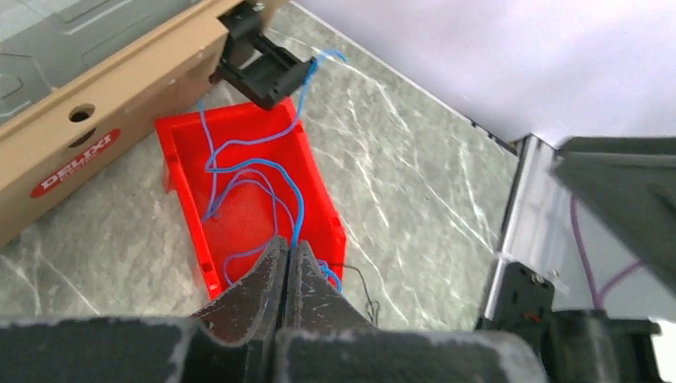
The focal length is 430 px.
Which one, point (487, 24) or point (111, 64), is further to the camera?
point (487, 24)

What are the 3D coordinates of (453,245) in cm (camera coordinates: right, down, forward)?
(13.4, 6.3, 50.2)

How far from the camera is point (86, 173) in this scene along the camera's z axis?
33.7 centimetres

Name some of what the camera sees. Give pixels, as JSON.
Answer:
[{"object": "single blue cable", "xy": [301, 204]}]

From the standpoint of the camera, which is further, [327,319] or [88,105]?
[88,105]

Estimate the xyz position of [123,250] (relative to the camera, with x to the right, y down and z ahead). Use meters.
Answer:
(-0.188, 0.052, 0.359)

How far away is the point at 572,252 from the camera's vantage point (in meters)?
0.57

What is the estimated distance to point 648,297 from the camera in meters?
0.60

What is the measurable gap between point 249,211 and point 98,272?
0.471 feet

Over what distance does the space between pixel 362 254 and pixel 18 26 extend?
0.34 m

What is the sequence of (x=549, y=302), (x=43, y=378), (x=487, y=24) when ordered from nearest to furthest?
(x=43, y=378) < (x=487, y=24) < (x=549, y=302)

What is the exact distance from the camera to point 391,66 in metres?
0.55

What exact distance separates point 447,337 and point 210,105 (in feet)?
1.42

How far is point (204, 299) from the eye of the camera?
37.4 cm

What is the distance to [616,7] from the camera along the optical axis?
0.42 metres

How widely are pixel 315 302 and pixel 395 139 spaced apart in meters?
0.44

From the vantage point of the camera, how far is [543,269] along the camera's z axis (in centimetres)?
54.3

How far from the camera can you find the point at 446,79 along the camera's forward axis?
0.57 m
